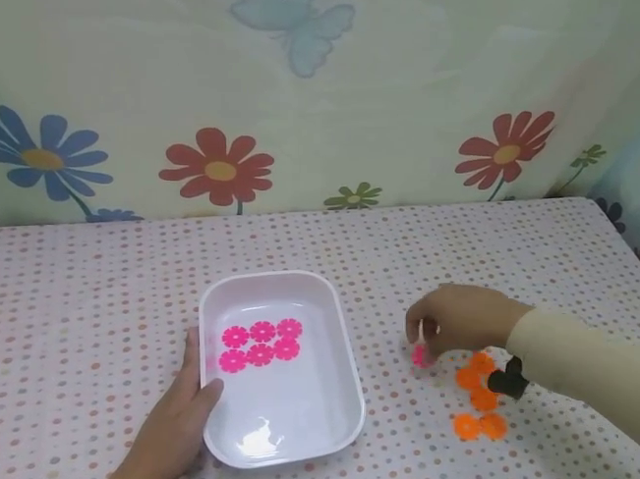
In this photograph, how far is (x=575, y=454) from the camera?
51.0 cm

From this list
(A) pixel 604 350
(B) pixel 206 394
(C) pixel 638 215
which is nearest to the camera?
(A) pixel 604 350

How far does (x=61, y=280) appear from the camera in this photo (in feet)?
2.148

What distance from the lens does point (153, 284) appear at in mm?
653

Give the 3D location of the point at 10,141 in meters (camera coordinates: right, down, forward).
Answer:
(-0.362, -0.127, 0.587)

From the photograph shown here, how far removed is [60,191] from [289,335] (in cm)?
37.4

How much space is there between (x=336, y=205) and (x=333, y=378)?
317 mm

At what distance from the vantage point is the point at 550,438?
521 mm

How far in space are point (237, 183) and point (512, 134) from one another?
40.8cm

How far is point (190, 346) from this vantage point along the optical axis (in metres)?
0.520

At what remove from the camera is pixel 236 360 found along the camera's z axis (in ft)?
1.888

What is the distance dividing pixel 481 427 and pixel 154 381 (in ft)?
1.285

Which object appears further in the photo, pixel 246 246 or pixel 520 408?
pixel 246 246

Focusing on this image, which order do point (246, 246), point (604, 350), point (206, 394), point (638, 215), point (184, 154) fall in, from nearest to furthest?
point (604, 350) < point (206, 394) < point (184, 154) < point (246, 246) < point (638, 215)

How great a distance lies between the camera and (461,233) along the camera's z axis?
75.1cm

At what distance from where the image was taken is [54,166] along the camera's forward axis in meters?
0.614

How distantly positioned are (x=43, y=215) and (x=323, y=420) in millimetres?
509

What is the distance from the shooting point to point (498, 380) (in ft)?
1.487

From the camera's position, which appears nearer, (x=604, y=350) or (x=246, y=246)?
(x=604, y=350)

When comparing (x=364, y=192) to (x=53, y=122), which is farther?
(x=364, y=192)

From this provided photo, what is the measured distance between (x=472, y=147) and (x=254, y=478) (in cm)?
56.0

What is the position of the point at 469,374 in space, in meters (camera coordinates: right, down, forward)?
(0.190, 0.191, 0.575)

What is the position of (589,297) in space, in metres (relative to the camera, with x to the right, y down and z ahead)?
(0.406, 0.097, 0.669)
